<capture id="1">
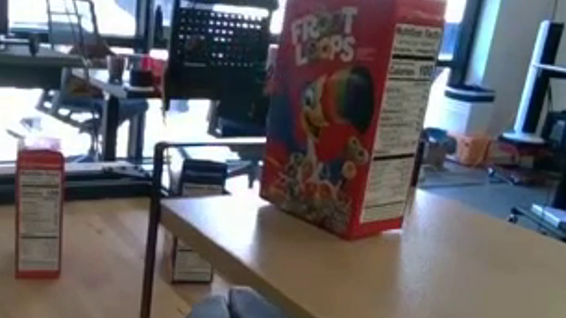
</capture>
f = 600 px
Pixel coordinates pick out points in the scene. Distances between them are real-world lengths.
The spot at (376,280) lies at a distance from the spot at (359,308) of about 0.03 meters.
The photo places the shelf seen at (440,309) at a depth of 0.25 meters.
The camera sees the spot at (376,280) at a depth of 0.27 meters.
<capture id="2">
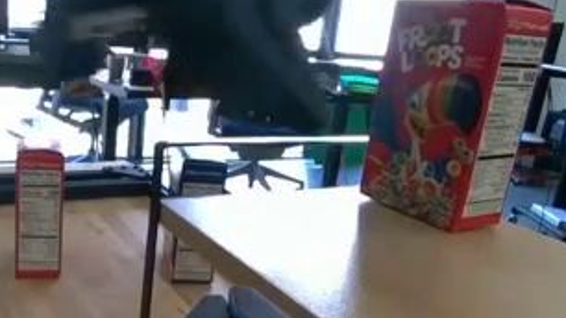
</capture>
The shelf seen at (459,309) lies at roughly 0.25 meters from the camera.
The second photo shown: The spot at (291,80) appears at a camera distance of 0.28 meters.
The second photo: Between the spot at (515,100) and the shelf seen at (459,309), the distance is 0.14 meters.
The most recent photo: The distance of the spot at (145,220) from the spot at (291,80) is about 0.50 meters.
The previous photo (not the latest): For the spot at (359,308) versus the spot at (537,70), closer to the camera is the spot at (359,308).
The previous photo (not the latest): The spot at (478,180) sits 4.75 meters from the camera.
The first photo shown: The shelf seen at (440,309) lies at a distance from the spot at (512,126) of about 5.24 meters.
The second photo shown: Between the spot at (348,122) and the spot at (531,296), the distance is 3.51 meters.
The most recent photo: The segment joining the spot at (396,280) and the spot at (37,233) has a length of 0.37 meters.
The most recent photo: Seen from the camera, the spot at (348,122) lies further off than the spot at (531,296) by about 3.49 meters.
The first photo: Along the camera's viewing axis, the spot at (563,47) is 4.95 meters out.
